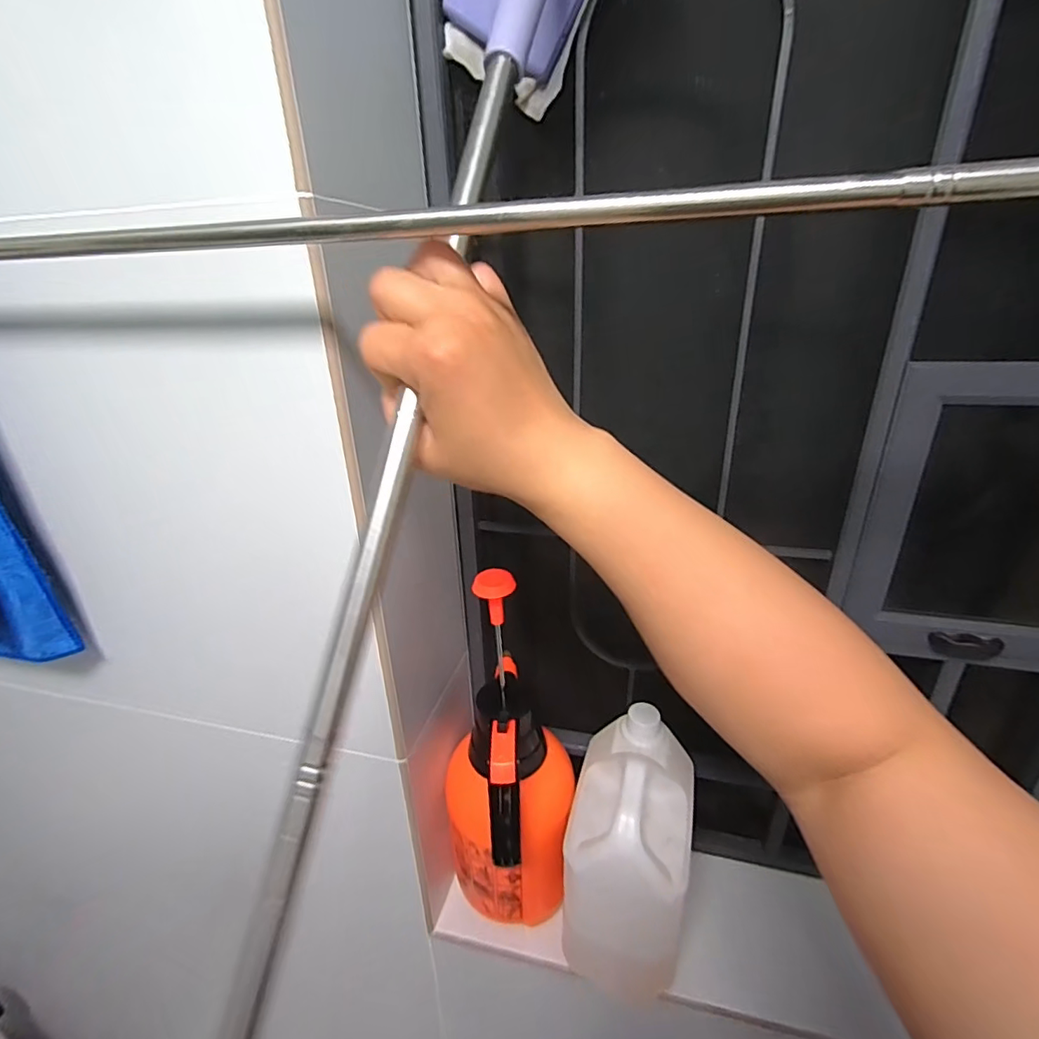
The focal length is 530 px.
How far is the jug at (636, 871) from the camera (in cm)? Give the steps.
Endpoints: (644, 702), (614, 995)
Actual span ≈ 25.8 cm
Span in the image = √((644 - 614)² + (995 - 702)²) = 295 px
Depth = focal length × actual span / span in the image = 530 × 25.8 / 295 = 46.4 cm
